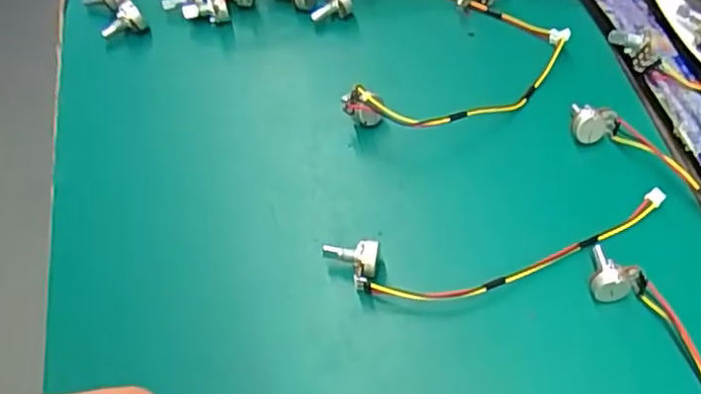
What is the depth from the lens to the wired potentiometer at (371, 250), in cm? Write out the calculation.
Edges: (323, 256), (665, 196)
Physical size across the view ≈ 15.6 cm
Size in the image = sqrt((665 - 323)^2 + (256 - 196)^2) = 347 px
Focal length ≈ 650 px
Distance = focal length * physical size / size in the image = 650 * 15.6 / 347 = 29.2 cm
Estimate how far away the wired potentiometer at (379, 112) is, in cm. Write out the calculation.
Edges: (342, 108), (568, 42)
Physical size across the view ≈ 12.3 cm
Size in the image = sqrt((568 - 342)^2 + (108 - 42)^2) = 235 px
Distance = focal length * physical size / size in the image = 650 * 12.3 / 235 = 34.0 cm
